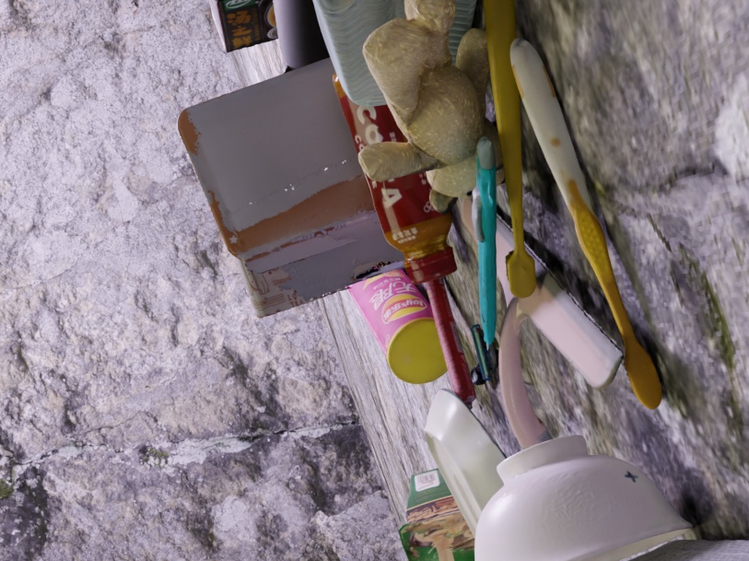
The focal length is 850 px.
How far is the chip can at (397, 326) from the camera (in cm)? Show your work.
Edge pixels: (376, 274), (433, 381)
True size parallel to the image plane: about 13.1 cm
Size in pixels = sqrt((433 - 376)^2 + (381 - 274)^2) = 121 px
Distance = focal length * true size / size in pixels = 850 * 13.1 / 121 = 92.0 cm
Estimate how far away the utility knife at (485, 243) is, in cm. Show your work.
Edge pixels: (486, 137), (485, 345)
True size parallel to the image plane: about 11.8 cm
Size in pixels = sqrt((486 - 485)^2 + (345 - 137)^2) = 208 px
Distance = focal length * true size / size in pixels = 850 * 11.8 / 208 = 48.2 cm
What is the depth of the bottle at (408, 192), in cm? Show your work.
Edge pixels: (334, 80), (444, 276)
True size parallel to the image plane: about 17.7 cm
Size in pixels = sqrt((444 - 334)^2 + (276 - 80)^2) = 225 px
Distance = focal length * true size / size in pixels = 850 * 17.7 / 225 = 66.9 cm
